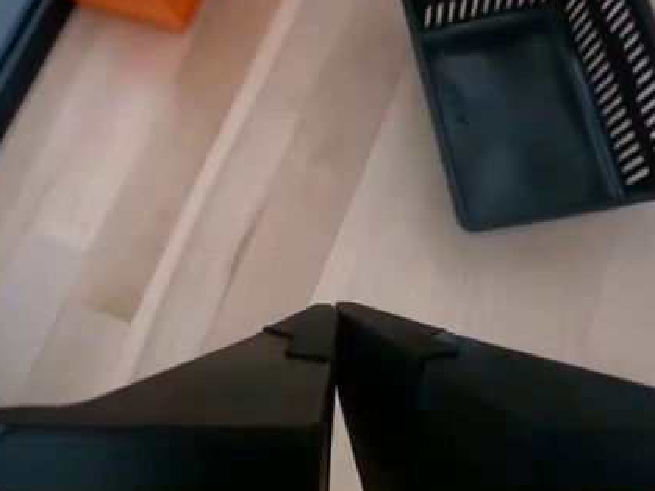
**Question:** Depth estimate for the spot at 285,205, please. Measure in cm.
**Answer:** 34.9 cm

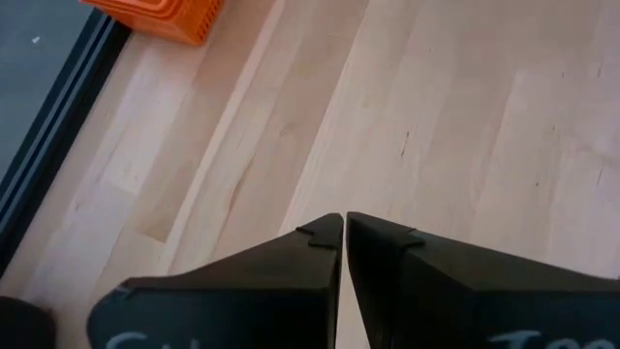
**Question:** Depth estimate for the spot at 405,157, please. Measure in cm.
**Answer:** 30.0 cm

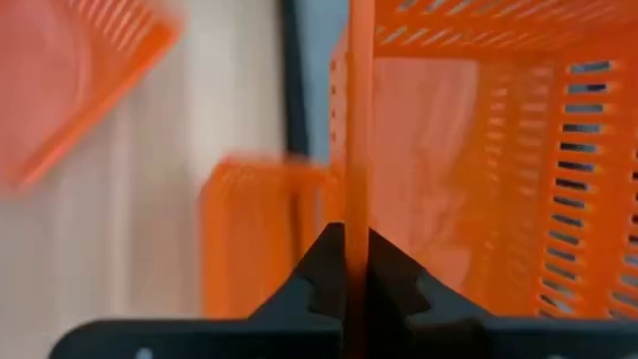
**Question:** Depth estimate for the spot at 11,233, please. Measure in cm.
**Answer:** 22.5 cm

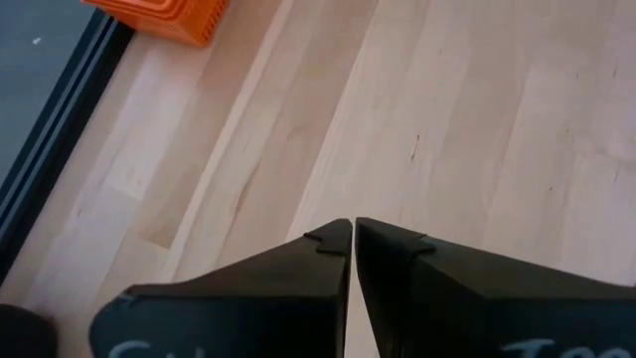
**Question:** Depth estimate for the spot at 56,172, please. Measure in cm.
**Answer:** 36.3 cm

